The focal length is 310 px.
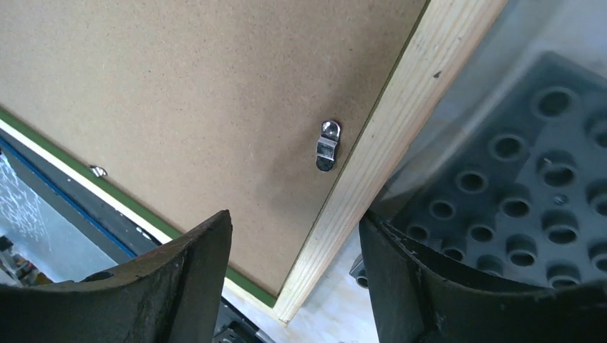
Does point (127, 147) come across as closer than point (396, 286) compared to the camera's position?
No

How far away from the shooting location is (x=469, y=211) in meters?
0.12

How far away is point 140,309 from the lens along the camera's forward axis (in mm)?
64

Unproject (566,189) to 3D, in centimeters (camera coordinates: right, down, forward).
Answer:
(8.5, 0.5, 9.9)

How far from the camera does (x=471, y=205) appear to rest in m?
0.12

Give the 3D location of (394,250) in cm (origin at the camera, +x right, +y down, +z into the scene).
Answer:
(2.8, 2.4, 9.5)

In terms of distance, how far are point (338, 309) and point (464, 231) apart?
0.11 metres

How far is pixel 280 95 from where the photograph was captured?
139mm

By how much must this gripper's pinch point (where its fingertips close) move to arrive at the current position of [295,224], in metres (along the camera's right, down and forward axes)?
(-0.001, 0.007, 0.022)

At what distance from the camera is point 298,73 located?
0.427 ft

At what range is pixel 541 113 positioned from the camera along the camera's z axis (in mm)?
92

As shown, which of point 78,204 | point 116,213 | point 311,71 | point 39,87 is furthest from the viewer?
point 78,204

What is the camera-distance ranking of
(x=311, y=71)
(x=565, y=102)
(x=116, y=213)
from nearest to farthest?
1. (x=565, y=102)
2. (x=311, y=71)
3. (x=116, y=213)

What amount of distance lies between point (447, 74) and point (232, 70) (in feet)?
0.30

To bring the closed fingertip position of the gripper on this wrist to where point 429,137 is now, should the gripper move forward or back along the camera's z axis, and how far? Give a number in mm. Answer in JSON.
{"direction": "back", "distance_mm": 35}

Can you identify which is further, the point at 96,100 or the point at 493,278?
the point at 96,100

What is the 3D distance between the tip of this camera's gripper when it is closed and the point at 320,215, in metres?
0.01

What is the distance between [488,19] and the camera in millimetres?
85

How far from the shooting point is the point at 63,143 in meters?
0.25

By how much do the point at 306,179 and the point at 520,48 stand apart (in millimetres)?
98

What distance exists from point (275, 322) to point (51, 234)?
392 millimetres

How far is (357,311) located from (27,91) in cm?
29.1

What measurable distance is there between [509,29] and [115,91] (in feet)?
0.66

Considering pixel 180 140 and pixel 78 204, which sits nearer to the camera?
pixel 180 140

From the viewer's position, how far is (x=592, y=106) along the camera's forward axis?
0.09 m

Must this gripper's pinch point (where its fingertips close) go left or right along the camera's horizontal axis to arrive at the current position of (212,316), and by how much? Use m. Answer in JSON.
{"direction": "left", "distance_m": 0.030}

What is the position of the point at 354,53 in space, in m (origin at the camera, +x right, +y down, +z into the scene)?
(0.019, -0.045, 0.115)
